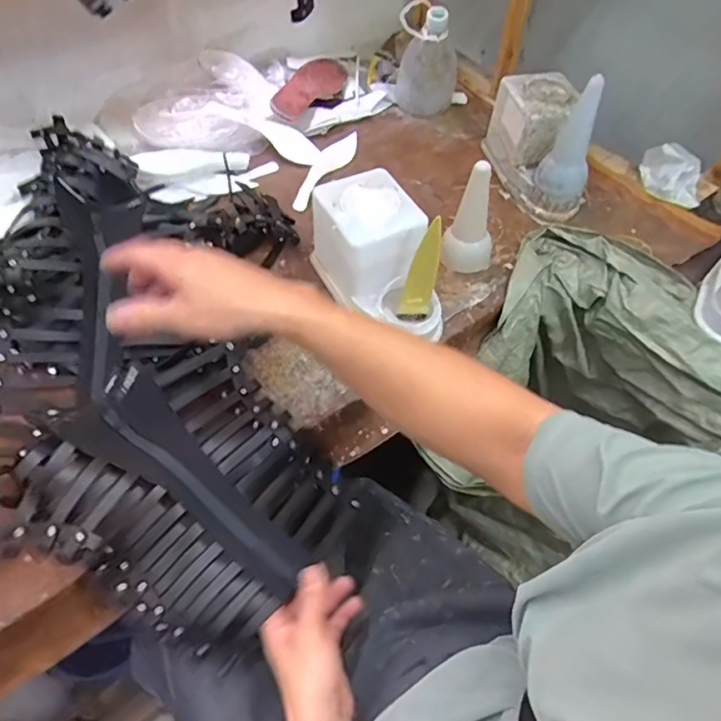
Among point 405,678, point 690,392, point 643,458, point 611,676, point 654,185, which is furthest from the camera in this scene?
point 654,185

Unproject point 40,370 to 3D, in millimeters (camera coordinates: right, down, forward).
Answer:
(-352, 11, 579)

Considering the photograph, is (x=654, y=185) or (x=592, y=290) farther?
(x=654, y=185)

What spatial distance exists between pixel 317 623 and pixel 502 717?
0.548 feet

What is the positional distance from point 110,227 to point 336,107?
449 mm

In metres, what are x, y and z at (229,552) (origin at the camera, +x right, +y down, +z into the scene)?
(-0.124, 0.181, 0.490)

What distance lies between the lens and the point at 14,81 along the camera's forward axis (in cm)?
70.8

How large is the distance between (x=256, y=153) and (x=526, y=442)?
64.1cm

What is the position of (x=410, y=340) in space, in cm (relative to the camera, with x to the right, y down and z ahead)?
(3.9, -1.5, 39.6)

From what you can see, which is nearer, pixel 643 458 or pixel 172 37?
pixel 643 458

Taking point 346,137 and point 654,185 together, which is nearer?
point 654,185

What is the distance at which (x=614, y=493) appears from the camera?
0.31 metres

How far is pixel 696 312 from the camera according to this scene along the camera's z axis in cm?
63.8

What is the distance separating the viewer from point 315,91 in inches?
34.84

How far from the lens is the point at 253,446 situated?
1.758 ft

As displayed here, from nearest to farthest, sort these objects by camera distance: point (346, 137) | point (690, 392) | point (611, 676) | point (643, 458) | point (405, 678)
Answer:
point (611, 676)
point (643, 458)
point (405, 678)
point (690, 392)
point (346, 137)

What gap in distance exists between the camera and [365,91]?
36.77 inches

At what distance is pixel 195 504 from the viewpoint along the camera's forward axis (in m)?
0.49

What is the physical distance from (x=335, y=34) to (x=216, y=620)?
1.06 metres

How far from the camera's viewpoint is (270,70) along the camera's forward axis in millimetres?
878

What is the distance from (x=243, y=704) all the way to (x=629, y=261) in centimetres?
66.7

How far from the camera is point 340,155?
0.82 m

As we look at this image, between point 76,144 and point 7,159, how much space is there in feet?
0.34
